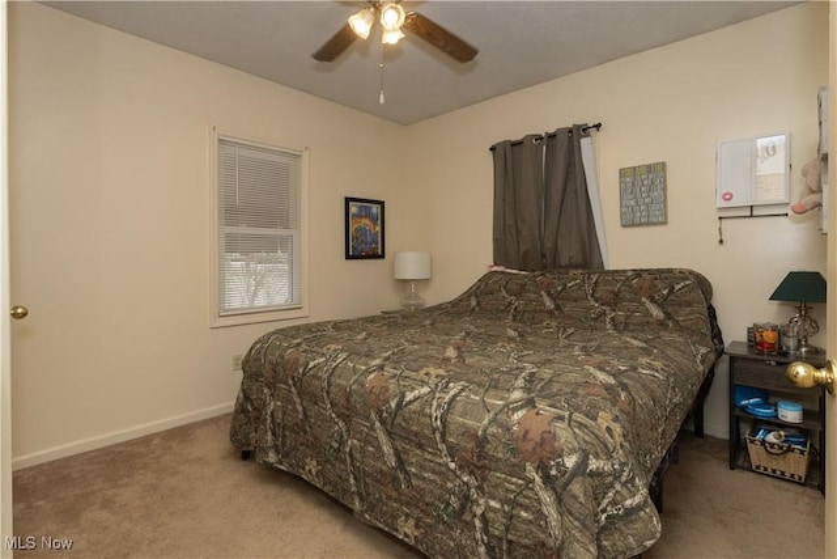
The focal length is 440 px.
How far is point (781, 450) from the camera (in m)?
2.178
